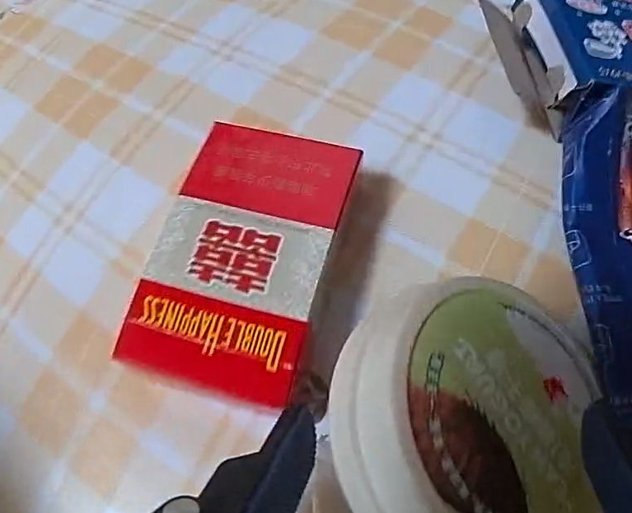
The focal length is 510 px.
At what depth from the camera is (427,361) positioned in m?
0.105

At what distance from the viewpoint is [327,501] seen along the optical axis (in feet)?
0.451

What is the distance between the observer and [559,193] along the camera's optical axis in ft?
0.598

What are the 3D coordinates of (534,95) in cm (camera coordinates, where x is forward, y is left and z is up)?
(20.4, -9.4, 7.4)

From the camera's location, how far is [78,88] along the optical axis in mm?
223

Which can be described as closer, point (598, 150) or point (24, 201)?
point (598, 150)

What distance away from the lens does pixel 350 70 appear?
215 mm

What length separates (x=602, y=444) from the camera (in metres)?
0.082

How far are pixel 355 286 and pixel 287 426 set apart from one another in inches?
3.02

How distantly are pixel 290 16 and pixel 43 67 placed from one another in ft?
0.450

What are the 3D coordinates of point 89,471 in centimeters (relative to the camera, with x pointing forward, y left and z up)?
(14.8, 8.0, -6.8)

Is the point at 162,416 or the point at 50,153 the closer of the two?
the point at 162,416

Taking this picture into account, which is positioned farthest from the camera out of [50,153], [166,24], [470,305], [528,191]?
[166,24]

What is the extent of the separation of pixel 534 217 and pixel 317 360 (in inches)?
3.79

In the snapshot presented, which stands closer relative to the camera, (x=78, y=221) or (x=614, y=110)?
(x=614, y=110)

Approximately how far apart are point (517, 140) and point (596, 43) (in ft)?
0.176

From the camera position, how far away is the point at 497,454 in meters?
0.098

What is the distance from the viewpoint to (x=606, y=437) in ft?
0.263

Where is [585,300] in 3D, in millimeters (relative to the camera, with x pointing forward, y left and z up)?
(138, -81, -13)

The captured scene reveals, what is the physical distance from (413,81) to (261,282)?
11.9 cm

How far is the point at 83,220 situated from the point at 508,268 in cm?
16.4

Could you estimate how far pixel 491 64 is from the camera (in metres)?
0.215

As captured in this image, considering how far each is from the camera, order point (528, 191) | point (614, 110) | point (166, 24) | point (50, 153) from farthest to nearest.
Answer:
point (166, 24) → point (50, 153) → point (528, 191) → point (614, 110)
